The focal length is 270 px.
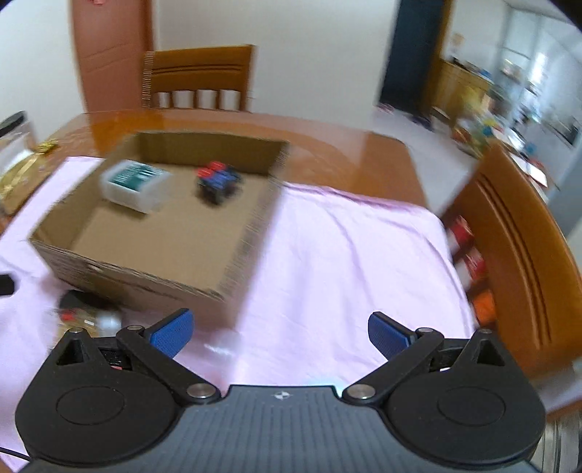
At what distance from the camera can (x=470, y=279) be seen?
38.8 cm

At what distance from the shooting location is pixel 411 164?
0.482 m

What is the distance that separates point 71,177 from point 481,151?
3.468 m

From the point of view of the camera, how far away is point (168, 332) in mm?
103

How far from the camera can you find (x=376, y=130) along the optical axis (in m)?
2.334

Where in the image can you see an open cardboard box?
(239, 251)

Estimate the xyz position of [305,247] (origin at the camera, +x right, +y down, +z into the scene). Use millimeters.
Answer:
(28, -3, 319)

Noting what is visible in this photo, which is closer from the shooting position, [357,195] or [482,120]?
[357,195]

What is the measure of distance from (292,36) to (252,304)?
6.357 feet

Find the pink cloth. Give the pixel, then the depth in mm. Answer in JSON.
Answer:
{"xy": [345, 262], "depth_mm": 306}

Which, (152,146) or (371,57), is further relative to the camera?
(371,57)

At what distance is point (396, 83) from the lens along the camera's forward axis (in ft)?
9.754

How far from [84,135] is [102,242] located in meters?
0.444

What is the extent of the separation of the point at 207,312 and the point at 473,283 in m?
0.424

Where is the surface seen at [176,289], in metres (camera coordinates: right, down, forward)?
(-0.076, 0.029, 0.183)

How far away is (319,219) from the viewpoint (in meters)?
0.349

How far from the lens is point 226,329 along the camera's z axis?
0.219 m

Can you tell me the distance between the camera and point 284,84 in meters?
1.763

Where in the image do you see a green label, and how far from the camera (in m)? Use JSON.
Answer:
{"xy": [136, 184], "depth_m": 0.286}

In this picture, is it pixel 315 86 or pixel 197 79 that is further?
pixel 315 86
